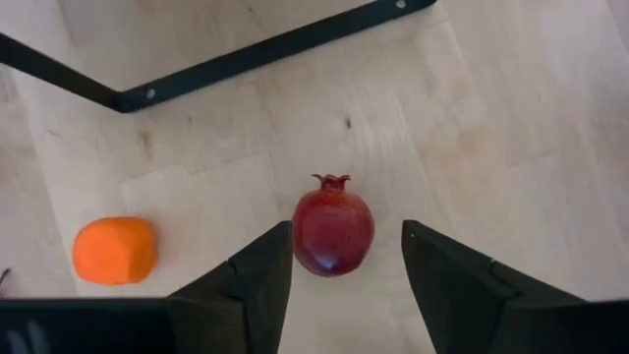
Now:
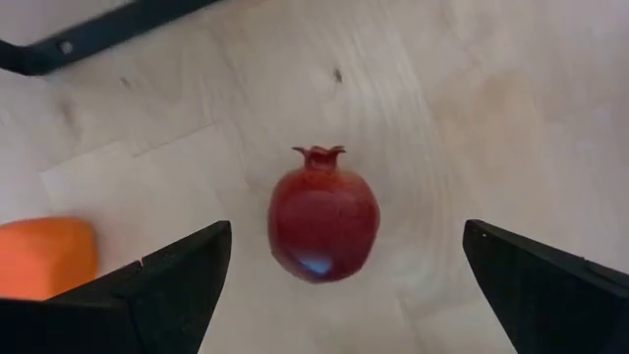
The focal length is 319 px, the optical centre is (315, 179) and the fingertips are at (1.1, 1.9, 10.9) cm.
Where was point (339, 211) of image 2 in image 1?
[344, 222]
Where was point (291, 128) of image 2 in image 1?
[311, 159]
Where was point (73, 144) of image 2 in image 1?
[147, 163]
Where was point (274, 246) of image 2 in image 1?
[297, 243]
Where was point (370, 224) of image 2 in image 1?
[366, 232]
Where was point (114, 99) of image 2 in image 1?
[181, 133]
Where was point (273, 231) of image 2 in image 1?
[296, 235]
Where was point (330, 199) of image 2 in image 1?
[338, 213]
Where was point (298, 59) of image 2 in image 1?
[319, 110]
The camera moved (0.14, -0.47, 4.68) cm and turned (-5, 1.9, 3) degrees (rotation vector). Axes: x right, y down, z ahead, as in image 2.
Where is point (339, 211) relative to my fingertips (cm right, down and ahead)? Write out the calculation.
Same point in image 1: (344, 222)
Lens distortion: small
Without the rotation = (344, 222) rotated by (5, -1.9, -3) degrees = (335, 193)
Parallax in y = 193 - 211 = -18 px
Pixels from centre = 193 - 179 = 14 px
Depth = (focal length * move down - pixels from centre * move ahead) / parallax = (319 * (-0.47) - 14 * 4.68) / (-18) = (-149.93 - 65.52) / (-18) = -215.45 / (-18) = 12.0 cm
Right of the camera = (x - centre x) * depth / focal length = (339 - 315) * 12.0 / 319 = 0.9 cm
Down from the camera = (y - centre y) * depth / focal length = (211 - 179) * 12.0 / 319 = 1.2 cm
From the fingertips = (right, down, depth) - fingertips = (0.9, 1.2, 12.0) - (1.1, 1.9, 10.9) = (-0.2, -0.7, 1.1) cm
Between the fingers? maybe
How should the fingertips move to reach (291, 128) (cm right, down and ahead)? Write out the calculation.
Same point in image 1: (311, 159)
Lens distortion: small
Without the rotation = (311, 159) rotated by (5, -1.9, -3) degrees = (299, 131)
Parallax in x = 299 - 291 = 8 px, too small to triangulate
Depth ~ 15.1 cm
Right of the camera = (x - centre x) * depth / focal length = (291 - 315) * 15.1 / 319 = -1.1 cm
Down from the camera = (y - centre y) * depth / focal length = (128 - 179) * 15.1 / 319 = -2.4 cm
From the fingertips = (right, down, depth) - fingertips = (-1.1, -2.4, 15.1) - (1.1, 1.9, 10.9) = (-2.2, -4.3, 4.2) cm
Between the fingers? no
